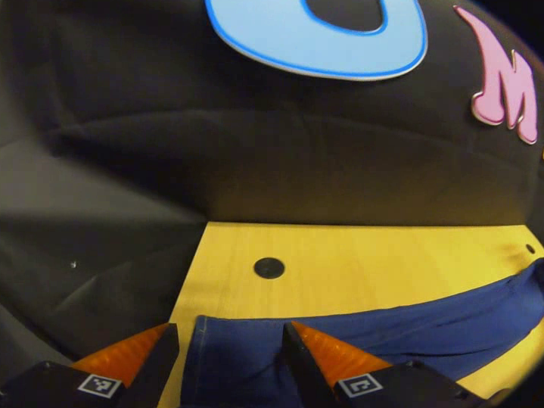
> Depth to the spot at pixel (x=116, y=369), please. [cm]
6.9
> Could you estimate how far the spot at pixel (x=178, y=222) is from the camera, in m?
0.460
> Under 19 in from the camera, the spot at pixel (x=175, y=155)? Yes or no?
yes
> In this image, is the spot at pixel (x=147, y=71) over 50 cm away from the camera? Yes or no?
no
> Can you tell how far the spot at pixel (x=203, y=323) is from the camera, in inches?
11.6
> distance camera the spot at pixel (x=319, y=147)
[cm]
34.2
